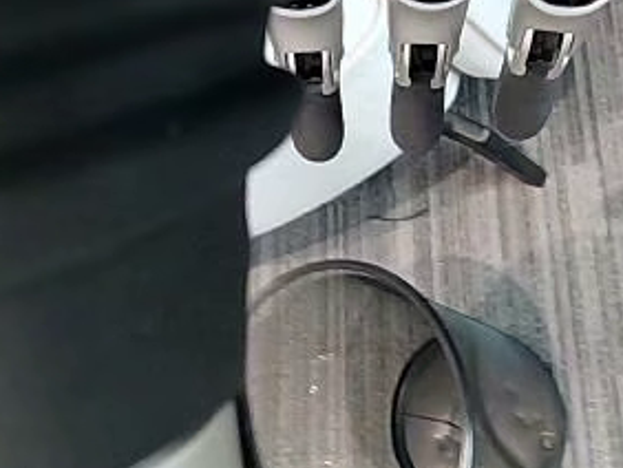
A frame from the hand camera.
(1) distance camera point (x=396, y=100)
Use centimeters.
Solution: 16.1 cm
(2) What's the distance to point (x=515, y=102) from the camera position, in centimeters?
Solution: 15.6 cm
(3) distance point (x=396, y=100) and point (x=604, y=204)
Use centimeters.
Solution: 48.8 cm
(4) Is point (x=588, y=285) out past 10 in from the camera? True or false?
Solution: true
